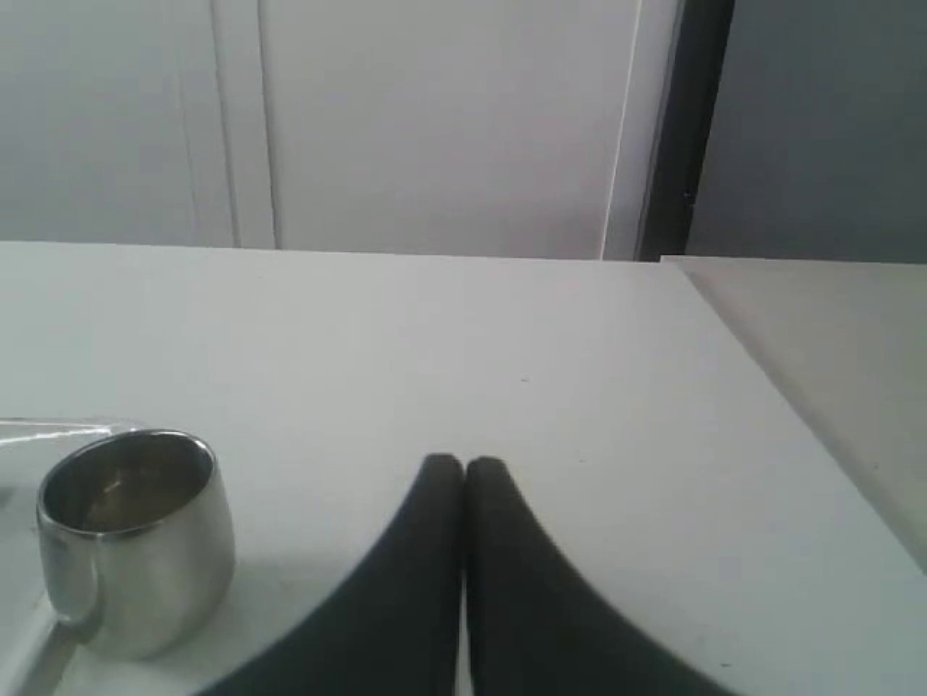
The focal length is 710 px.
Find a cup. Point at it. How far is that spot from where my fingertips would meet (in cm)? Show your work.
Where the fingertips would meet: pixel (458, 505), depth ≈ 12.0 cm
Cup: pixel (138, 538), depth ≈ 28.5 cm
Forward = object depth − fingertip depth = 28.5 − 12.0 = 16.5 cm
Right of the fingertips ≈ -12.7 cm
Down from the fingertips ≈ 5.6 cm
Total distance = √(forward² + right² + down²) = √(16.5² + (-12.7)² + 5.6²) = 21.6 cm
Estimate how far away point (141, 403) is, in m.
0.49
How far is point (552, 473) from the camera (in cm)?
45.6
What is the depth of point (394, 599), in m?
0.07
